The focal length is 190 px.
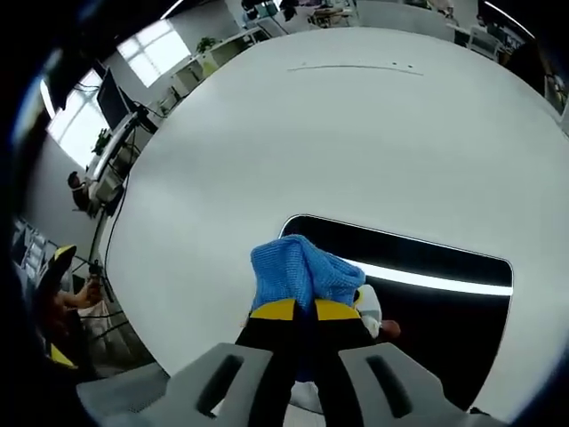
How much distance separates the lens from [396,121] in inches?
7.02

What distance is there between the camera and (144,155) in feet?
1.27

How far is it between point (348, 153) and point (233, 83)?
39.9 cm

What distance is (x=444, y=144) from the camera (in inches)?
5.85

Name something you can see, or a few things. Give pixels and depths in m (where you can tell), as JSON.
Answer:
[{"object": "bunched blue cleaning cloth", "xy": [298, 267], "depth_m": 0.108}, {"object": "white round table", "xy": [356, 133], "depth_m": 0.186}, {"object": "flat rectangular mirror", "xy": [427, 267]}]

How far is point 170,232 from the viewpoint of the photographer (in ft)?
0.69

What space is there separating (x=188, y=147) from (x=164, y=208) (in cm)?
12.5

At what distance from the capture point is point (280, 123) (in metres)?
0.23

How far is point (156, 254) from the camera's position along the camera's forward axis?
20.6 cm

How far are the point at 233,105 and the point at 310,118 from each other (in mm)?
187

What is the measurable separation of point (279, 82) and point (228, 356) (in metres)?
0.39

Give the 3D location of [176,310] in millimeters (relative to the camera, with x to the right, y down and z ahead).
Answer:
(-135, 107, 162)

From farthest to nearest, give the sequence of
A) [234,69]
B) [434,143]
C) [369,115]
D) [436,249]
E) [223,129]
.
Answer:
1. [234,69]
2. [223,129]
3. [369,115]
4. [434,143]
5. [436,249]

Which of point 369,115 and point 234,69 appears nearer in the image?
point 369,115

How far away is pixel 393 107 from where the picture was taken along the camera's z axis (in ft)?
0.62

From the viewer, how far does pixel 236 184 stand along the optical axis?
20.5cm

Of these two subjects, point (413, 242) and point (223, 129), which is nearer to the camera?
point (413, 242)

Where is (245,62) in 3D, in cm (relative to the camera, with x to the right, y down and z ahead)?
(-16.2, -51.1, 44.7)
